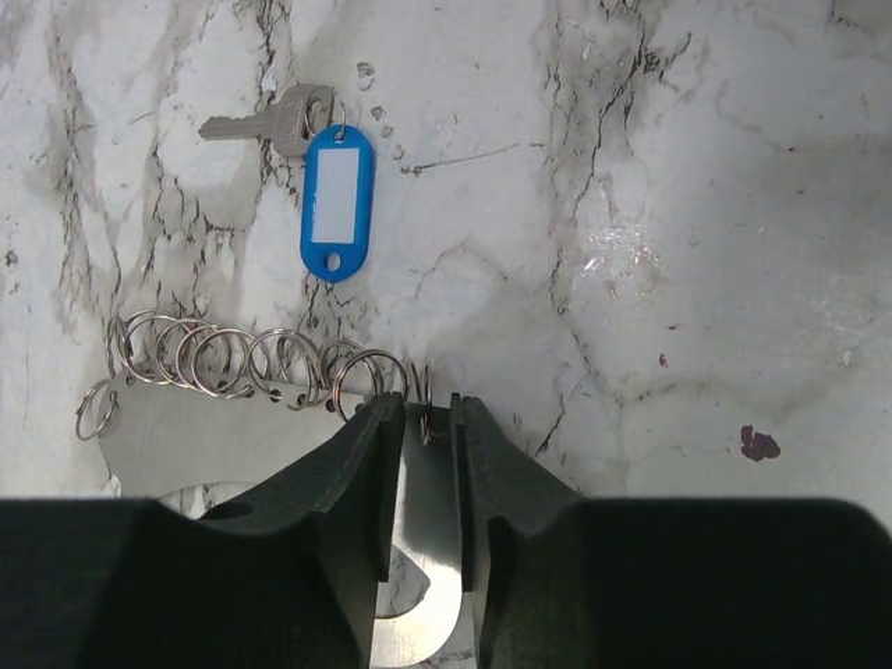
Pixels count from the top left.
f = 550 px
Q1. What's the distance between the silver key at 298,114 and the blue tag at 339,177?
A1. roughly 2.9 cm

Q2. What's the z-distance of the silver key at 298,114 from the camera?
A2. roughly 17.8 cm

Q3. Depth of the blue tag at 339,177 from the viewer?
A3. roughly 17.0 cm

